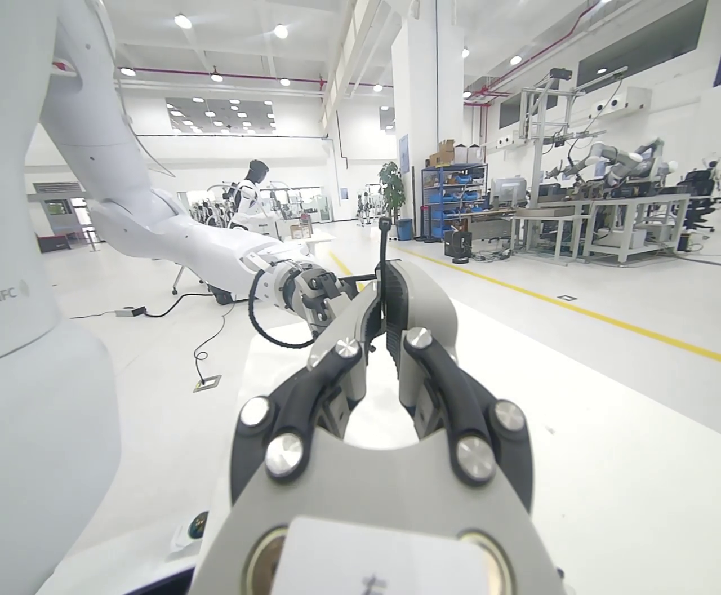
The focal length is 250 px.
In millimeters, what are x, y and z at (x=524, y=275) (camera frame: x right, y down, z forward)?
(1710, -30, 2996)

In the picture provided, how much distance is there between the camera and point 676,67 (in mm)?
4175

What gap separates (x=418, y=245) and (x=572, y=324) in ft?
11.052

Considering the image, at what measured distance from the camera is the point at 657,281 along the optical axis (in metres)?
2.572

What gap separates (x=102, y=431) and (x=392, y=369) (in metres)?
0.379

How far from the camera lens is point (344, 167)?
6706mm

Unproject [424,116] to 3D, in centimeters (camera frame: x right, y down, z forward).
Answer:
(78.5, -298.3, 462.4)

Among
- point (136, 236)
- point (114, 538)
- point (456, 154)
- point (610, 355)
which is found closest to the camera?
point (136, 236)

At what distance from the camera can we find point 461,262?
370.9 centimetres

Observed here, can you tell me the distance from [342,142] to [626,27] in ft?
19.923

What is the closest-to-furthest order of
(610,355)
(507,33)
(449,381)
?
(449,381) → (610,355) → (507,33)

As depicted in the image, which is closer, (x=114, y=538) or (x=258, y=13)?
(x=114, y=538)

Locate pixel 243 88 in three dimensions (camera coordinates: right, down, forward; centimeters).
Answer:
(-325.4, -443.8, 588.0)

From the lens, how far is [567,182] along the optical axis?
151.55 inches

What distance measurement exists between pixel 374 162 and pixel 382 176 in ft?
4.935

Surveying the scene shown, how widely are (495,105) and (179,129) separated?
25.309 ft

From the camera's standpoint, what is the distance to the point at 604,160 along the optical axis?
3077 millimetres

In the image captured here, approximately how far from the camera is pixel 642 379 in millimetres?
1330

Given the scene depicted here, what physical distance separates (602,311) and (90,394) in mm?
2767

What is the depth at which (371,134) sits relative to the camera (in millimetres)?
6700

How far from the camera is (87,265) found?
452.0cm

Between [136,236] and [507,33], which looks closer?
[136,236]
